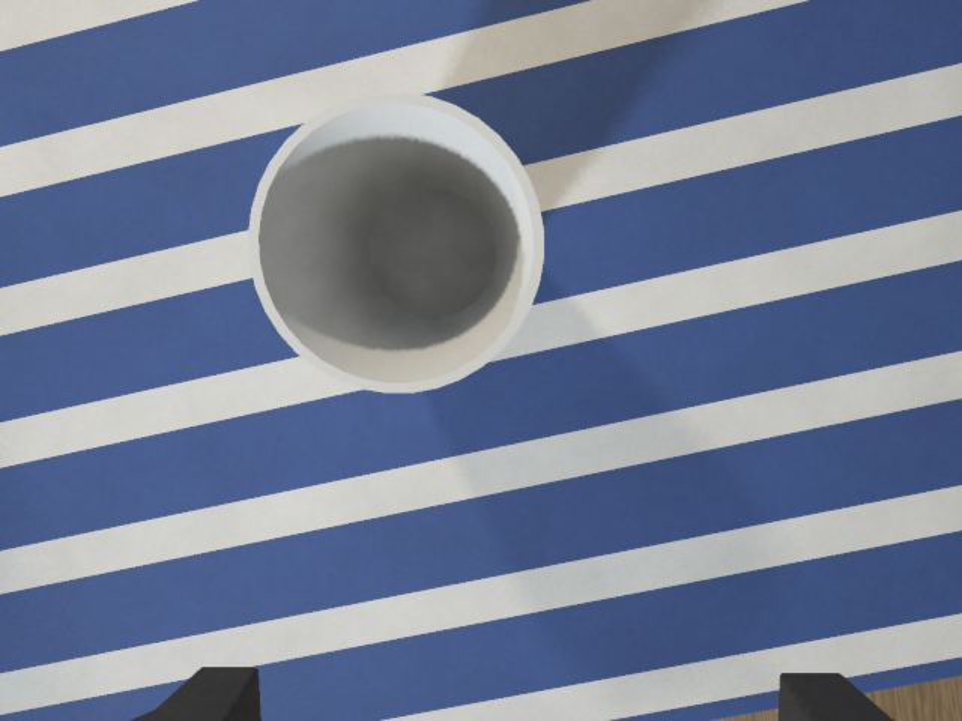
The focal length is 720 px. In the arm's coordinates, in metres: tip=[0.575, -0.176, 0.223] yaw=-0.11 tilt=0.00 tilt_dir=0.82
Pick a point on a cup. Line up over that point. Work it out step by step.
Cup: at (396, 242)
Going straight down, the gripper lands at: (512, 428)
Offset right in the image ≈ -0.048 m
Offset up in the image ≈ 0.080 m
Image right, in the arm's axes = (cos(yaw), sin(yaw)) = (cos(-0.11), sin(-0.11)) = (0.994, -0.110)
Image up, in the arm's axes = (-sin(yaw), cos(yaw)) = (0.110, 0.994)
Move = offset right · image right + offset up · image up = -0.048 · (0.994, -0.110) + 0.080 · (0.110, 0.994) = (-0.039, 0.085) m
Goal = tip + move = (0.575, -0.176) + (-0.039, 0.085) = (0.536, -0.091) m
Length of the move = √((-0.039)² + 0.085²) = 0.094 m
Lined up to begin with (within 0.02 m)? 0.094 ≥ 0.02, so no
